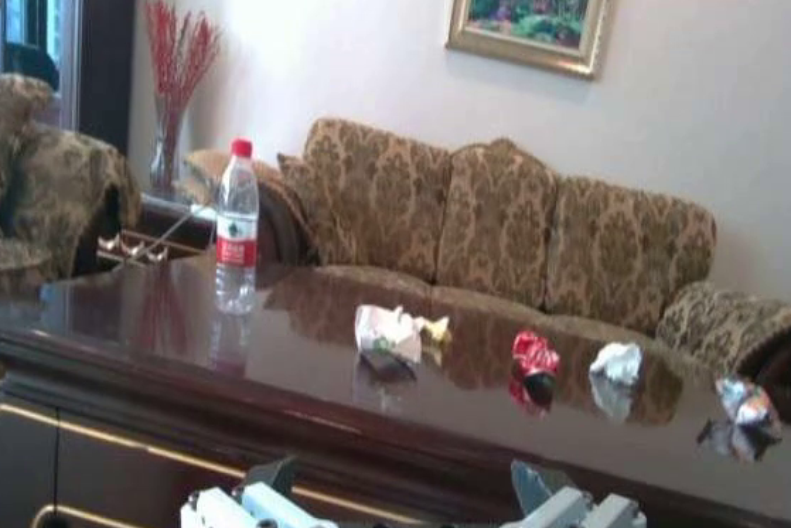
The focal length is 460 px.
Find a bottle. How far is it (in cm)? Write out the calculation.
Location: (238, 193)
Opposite edges: (216, 225), (256, 227)
Span in the image = √((256 - 216)² + (227 - 225)²) = 40 px
Actual span ≈ 6.3 cm
Distance = focal length × actual span / span in the image = 460 × 6.3 / 40 = 72.5 cm
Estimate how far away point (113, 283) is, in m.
0.74
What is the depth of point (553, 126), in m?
2.48
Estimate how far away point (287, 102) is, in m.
2.59
